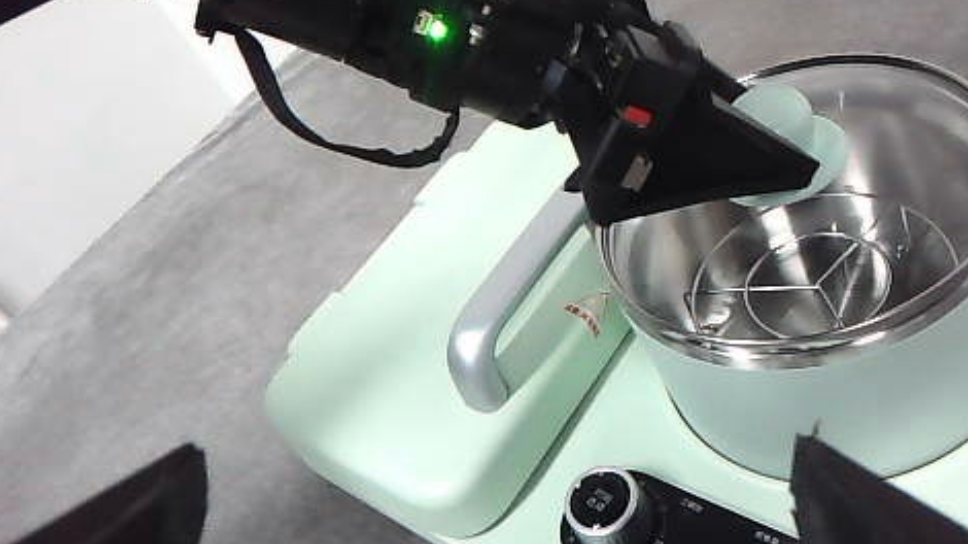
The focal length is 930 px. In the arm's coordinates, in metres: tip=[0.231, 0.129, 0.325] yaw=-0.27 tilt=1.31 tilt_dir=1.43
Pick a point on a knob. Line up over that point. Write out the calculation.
Knob: pixel (608, 507)
Going straight down, the gripper lands: below the image
Gap right in the image ≈ -0.053 m
Gap up in the image ≈ 0.159 m
Image right, in the arm's axes = (cos(yaw), sin(yaw)) = (cos(-0.27), sin(-0.27)) = (0.964, -0.267)
Image up, in the arm's axes = (-sin(yaw), cos(yaw)) = (0.267, 0.964)
Move = gap right · image right + gap up · image up = -0.053 · (0.964, -0.267) + 0.159 · (0.267, 0.964) = (-0.009, 0.167) m
Target = tip + move = (0.231, 0.129) + (-0.009, 0.167) = (0.222, 0.296) m
Length of the move = √((-0.009)² + 0.167²) = 0.167 m
Already lined up (within 0.02 m)? 0.167 ≥ 0.02, so no
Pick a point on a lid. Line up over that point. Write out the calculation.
Lid: pixel (859, 260)
Going straight down, the gripper lands: below the image
Gap right in the image ≈ 0.075 m
Gap up in the image ≈ 0.225 m
Image right, in the arm's axes = (cos(yaw), sin(yaw)) = (cos(-0.27), sin(-0.27)) = (0.964, -0.267)
Image up, in the arm's axes = (-sin(yaw), cos(yaw)) = (0.267, 0.964)
Move = gap right · image right + gap up · image up = 0.075 · (0.964, -0.267) + 0.225 · (0.267, 0.964) = (0.132, 0.197) m
Target = tip + move = (0.231, 0.129) + (0.132, 0.197) = (0.363, 0.326) m
Length of the move = √(0.132² + 0.197²) = 0.237 m
Already lined up (within 0.02 m)? 0.237 ≥ 0.02, so no
